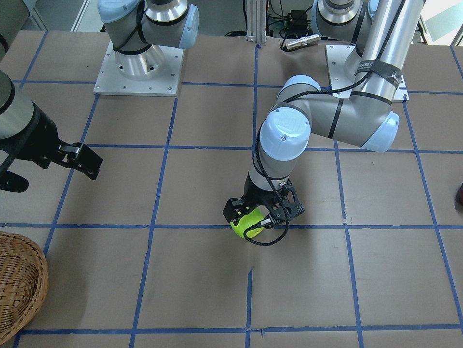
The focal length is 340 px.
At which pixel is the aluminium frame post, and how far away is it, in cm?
(255, 14), 109.9 cm
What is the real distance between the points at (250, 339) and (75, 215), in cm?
52.7
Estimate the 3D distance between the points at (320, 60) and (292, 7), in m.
1.417
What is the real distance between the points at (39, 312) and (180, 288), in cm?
29.7
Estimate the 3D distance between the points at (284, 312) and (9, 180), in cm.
56.9
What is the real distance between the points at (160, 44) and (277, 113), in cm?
61.1
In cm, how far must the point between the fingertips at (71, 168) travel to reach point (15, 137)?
16.0
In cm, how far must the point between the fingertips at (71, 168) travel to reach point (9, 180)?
17.4
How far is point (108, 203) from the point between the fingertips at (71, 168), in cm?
28.3
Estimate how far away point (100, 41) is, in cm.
116.0
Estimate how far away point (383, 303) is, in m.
0.776
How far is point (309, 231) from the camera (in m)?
0.858
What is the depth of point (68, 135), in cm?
96.4
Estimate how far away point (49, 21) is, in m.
2.389
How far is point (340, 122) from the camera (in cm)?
58.3
